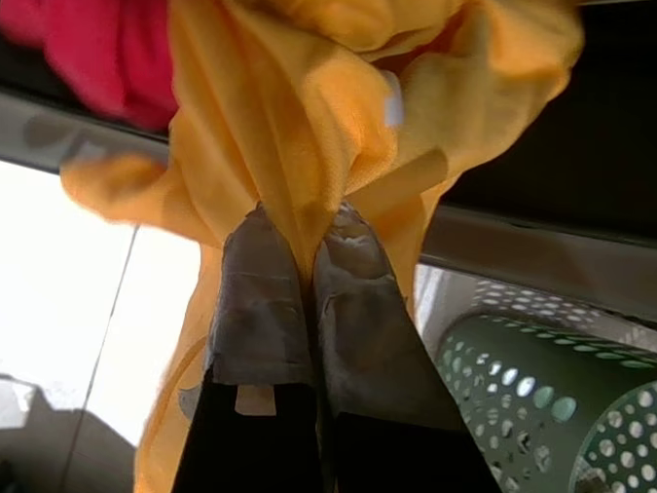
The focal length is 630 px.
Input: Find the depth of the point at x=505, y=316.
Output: Maybe 75.1 centimetres.
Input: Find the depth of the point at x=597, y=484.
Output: Maybe 74.8 centimetres.
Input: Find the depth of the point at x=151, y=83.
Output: Maybe 20.0 centimetres.
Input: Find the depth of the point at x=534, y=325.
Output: Maybe 67.3 centimetres.
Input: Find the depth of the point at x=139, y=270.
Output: Maybe 66.0 centimetres.
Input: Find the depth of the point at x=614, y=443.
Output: Maybe 76.1 centimetres.
